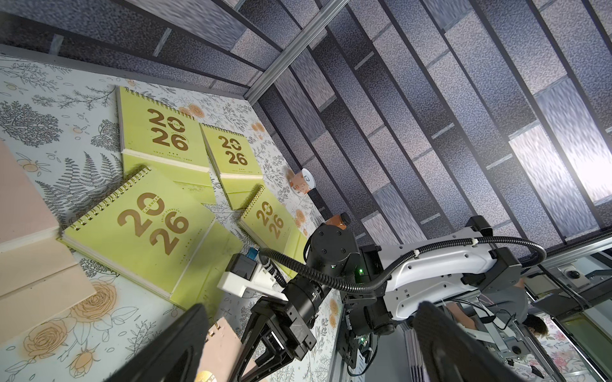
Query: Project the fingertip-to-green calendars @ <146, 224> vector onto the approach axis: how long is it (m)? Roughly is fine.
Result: 0.20
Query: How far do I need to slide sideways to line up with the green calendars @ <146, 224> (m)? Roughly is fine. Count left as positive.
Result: 0.24
